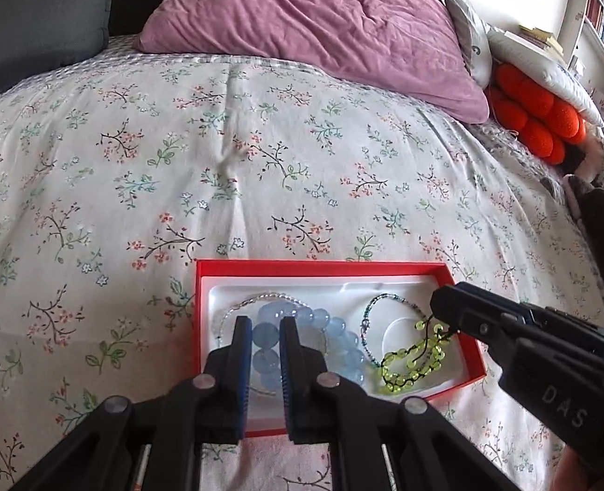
(1) what depth is the surface at x=244, y=98 at
I need it in m. Round it.
Solution: 0.30
(2) Is the surface at x=382, y=318 at less than 0.1 m from the camera? (yes/no)
Solution: No.
(3) The surface at x=95, y=468 is how far from the surface at x=358, y=55? I need it in m. Round it.
Solution: 0.63
